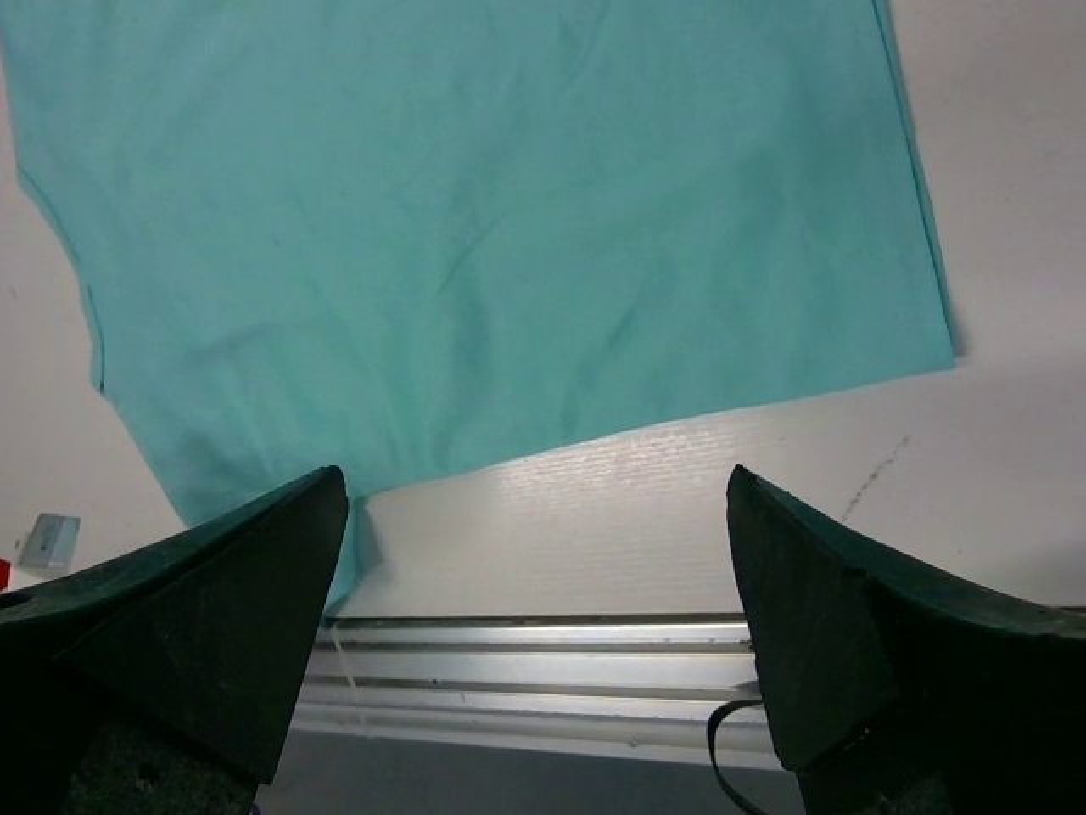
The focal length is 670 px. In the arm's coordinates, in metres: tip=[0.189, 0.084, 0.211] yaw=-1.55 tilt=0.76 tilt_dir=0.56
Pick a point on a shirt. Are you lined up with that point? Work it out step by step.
Shirt: at (492, 221)
Where the gripper would land if lowered vertically: (733, 353)
Offset right in the image ≈ -0.133 m
Offset up in the image ≈ 0.064 m
Image right, in the arm's axes = (cos(yaw), sin(yaw)) = (cos(-1.55), sin(-1.55)) = (0.021, -1.000)
Image up, in the arm's axes = (-sin(yaw), cos(yaw)) = (1.000, 0.021)
Move = offset right × image right + offset up × image up = -0.133 × (0.021, -1.000) + 0.064 × (1.000, 0.021) = (0.061, 0.134) m
New position = tip + move = (0.189, 0.084) + (0.061, 0.134) = (0.250, 0.218) m
Distance to move = √(0.061² + 0.134²) = 0.147 m
Lined up (within 0.02 m)? 0.147 ≥ 0.02, so no
